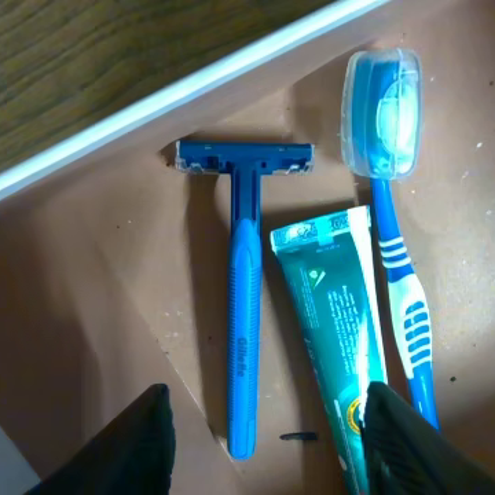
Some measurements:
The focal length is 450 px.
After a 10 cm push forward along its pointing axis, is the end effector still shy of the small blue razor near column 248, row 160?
no
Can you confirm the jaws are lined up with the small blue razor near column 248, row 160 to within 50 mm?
yes
